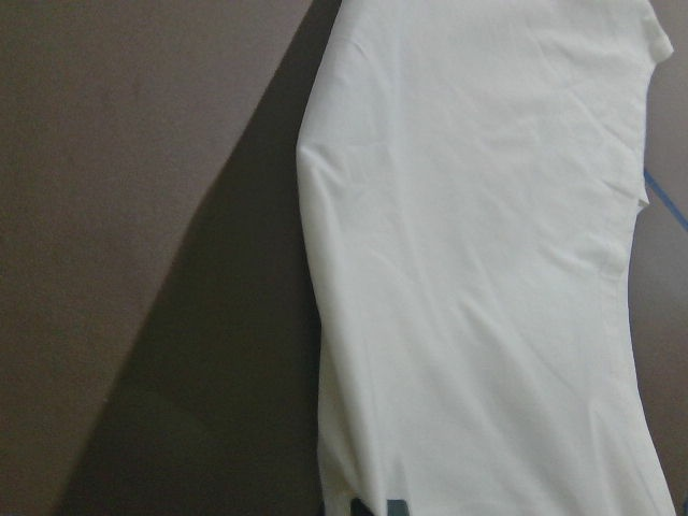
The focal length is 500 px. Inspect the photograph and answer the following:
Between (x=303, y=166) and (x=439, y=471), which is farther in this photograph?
(x=439, y=471)

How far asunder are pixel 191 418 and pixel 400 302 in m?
0.122

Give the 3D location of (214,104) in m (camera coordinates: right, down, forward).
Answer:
(-0.060, -0.073, 0.232)

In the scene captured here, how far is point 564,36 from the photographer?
1.297ft

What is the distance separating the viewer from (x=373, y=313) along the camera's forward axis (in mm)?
262

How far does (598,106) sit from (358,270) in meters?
0.291

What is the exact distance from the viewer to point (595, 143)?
410mm

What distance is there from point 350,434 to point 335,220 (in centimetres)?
10.3

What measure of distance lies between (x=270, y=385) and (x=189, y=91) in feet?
0.461

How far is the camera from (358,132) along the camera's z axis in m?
0.272

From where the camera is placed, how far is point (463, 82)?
0.324 metres

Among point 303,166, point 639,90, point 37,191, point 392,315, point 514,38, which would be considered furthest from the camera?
point 639,90

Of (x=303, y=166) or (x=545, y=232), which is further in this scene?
(x=545, y=232)

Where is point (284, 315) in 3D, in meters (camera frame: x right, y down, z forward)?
(-0.029, 0.027, 0.244)

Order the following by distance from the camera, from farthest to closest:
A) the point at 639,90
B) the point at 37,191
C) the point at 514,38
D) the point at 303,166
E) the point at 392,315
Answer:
the point at 639,90, the point at 514,38, the point at 392,315, the point at 303,166, the point at 37,191

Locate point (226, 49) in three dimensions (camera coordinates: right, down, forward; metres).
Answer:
(-0.056, -0.100, 0.238)

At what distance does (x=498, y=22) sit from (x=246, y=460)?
321 mm

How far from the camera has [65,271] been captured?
194 mm

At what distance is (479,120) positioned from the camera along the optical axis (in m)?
0.330

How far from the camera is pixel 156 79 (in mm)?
218

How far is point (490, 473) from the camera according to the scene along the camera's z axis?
11.62 inches

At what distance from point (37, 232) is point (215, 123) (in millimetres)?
89
